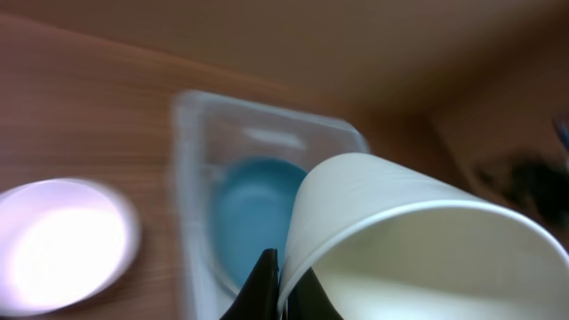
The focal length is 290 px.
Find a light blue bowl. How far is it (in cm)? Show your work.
Position in the image: (255, 194)
Endpoints: (233, 282), (266, 158)
Size in the image = √((266 - 233)² + (282 - 158)²) = 128 px
Physical size ≈ 16.4 cm
Distance from the camera = focal length × physical size / size in the image = 290 × 16.4 / 128 = 37.2 cm
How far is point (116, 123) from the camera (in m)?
0.40
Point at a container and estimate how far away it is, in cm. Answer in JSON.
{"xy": [229, 129], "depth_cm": 37.1}
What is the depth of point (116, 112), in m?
0.40
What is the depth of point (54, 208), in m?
0.29
